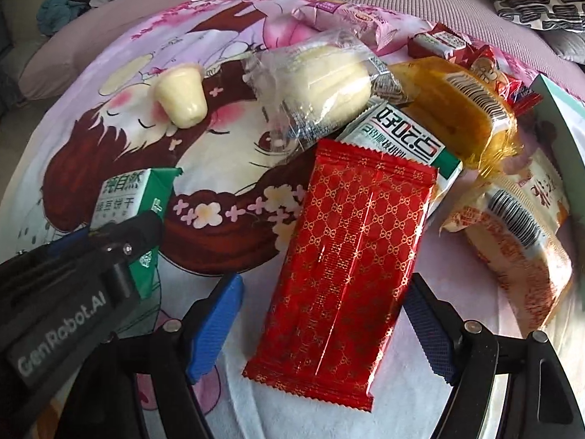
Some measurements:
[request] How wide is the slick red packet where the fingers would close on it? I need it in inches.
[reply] 2.1 inches.
